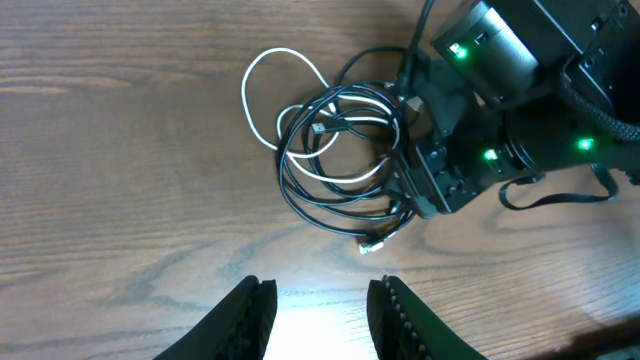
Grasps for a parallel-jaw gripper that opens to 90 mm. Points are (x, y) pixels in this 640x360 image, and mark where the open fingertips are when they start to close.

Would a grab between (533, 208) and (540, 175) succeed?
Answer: No

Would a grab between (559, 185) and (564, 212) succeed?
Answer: Yes

